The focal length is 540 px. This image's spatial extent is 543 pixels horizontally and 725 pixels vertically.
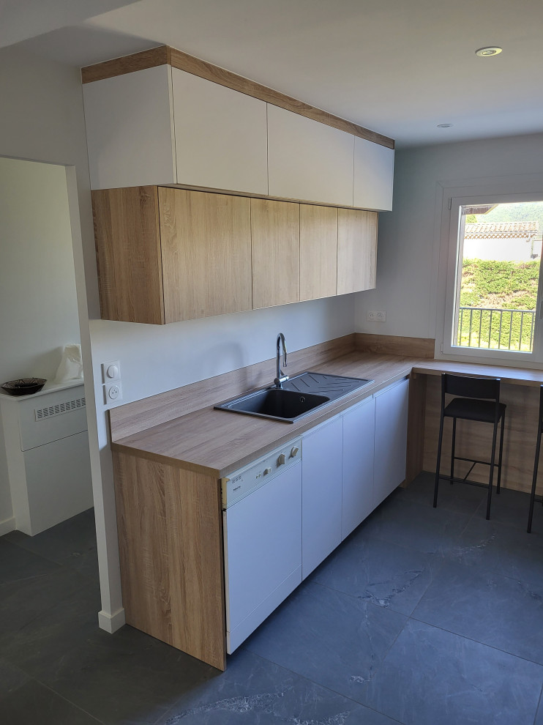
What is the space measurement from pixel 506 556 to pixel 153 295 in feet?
8.00

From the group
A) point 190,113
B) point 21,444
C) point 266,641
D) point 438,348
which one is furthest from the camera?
point 438,348

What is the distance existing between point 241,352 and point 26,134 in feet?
5.13

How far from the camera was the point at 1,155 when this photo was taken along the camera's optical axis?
191cm

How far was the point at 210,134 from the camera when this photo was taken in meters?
2.12

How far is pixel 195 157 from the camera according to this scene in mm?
2055

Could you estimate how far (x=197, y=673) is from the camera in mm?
2215

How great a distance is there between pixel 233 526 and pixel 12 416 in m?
1.76

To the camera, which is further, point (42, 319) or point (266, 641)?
point (42, 319)

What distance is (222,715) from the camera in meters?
2.01

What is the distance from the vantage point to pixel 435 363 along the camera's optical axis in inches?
153

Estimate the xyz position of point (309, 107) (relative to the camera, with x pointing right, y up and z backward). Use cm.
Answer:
(19, 130, -274)

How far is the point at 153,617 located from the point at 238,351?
1.43m

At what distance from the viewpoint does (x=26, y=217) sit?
3283 mm

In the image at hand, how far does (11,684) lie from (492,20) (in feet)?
9.87

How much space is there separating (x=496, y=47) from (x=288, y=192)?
106 centimetres

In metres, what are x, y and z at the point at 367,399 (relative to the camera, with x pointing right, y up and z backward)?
(0.56, -0.22, -3.16)

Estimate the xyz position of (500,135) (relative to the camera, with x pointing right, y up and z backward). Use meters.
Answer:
(1.49, 1.48, -3.49)

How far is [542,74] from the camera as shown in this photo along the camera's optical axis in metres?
2.24

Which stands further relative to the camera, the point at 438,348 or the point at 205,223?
the point at 438,348

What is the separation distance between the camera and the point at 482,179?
3.67 metres

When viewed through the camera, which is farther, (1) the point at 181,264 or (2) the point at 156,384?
(2) the point at 156,384

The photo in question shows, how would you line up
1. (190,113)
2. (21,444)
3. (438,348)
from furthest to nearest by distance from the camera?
(438,348) > (21,444) > (190,113)
